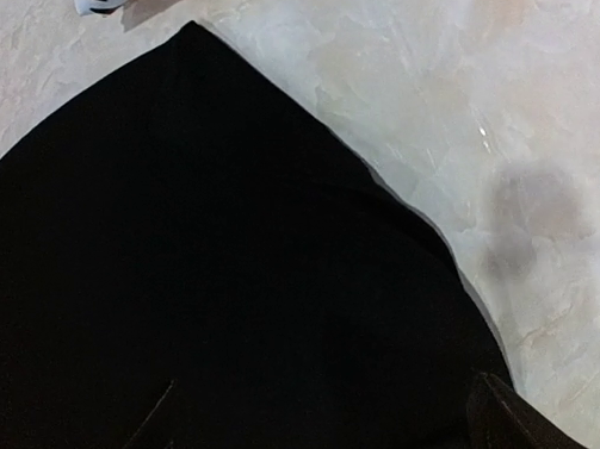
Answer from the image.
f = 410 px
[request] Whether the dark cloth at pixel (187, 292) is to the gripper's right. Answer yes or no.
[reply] no
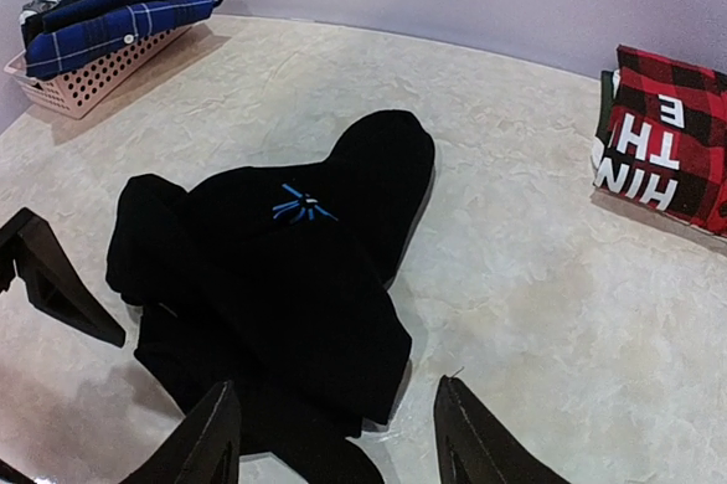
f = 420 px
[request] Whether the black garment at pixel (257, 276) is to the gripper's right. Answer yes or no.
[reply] no
